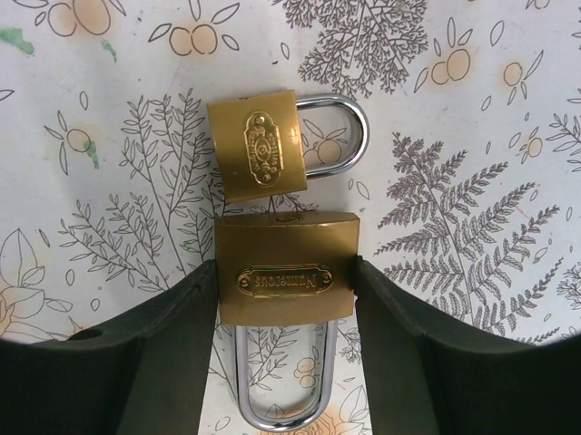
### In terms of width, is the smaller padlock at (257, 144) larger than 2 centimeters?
Yes

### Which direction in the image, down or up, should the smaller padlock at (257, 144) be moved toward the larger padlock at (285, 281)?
Down

